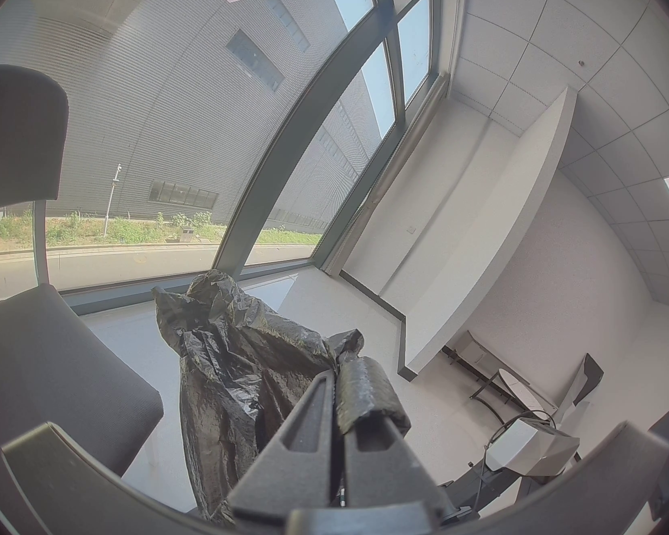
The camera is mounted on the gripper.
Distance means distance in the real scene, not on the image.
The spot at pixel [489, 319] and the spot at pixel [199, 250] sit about 308 centimetres from each other.
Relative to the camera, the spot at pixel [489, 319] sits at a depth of 226 centimetres.
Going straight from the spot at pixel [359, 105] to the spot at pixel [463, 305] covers 169 centimetres.
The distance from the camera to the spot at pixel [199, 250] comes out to 104 centimetres.
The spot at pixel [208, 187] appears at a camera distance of 85 centimetres.
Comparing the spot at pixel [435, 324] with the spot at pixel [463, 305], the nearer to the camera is the spot at pixel [463, 305].
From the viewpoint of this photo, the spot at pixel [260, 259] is 163 centimetres away.
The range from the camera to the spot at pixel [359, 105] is 136 centimetres.
